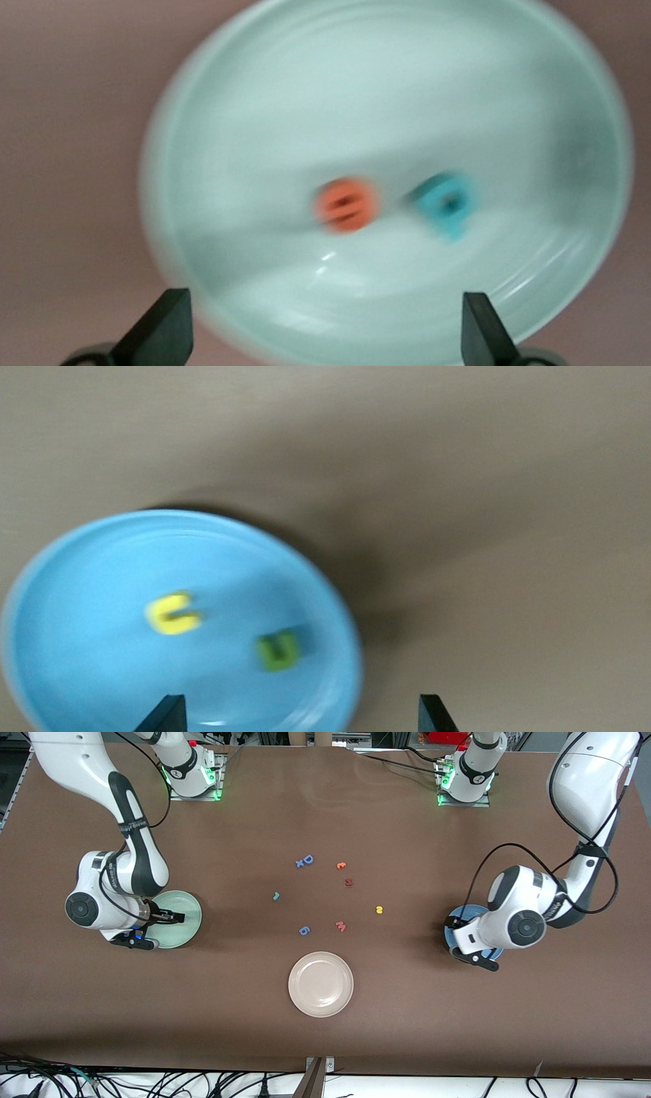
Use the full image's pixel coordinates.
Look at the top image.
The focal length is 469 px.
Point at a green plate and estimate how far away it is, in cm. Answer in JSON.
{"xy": [262, 94], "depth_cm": 19.4}
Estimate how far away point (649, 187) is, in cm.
22.4
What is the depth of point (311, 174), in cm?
21.2
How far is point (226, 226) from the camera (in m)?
0.216
